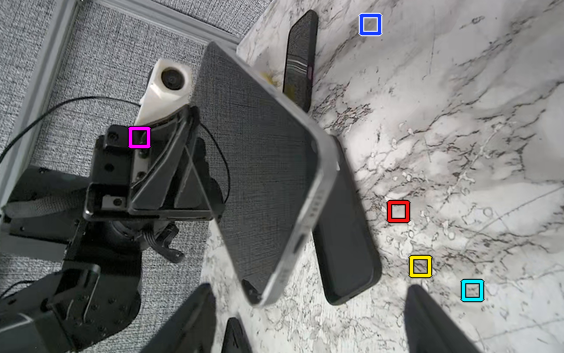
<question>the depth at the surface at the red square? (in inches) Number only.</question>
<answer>9.3</answer>
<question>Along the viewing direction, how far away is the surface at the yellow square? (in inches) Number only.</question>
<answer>8.4</answer>
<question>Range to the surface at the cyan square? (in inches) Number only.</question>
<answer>7.0</answer>
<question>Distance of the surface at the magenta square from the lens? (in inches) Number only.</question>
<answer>9.9</answer>
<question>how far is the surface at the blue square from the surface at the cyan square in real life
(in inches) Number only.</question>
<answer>9.8</answer>
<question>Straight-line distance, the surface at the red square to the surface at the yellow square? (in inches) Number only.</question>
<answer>1.6</answer>
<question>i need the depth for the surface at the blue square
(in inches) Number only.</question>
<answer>11.5</answer>
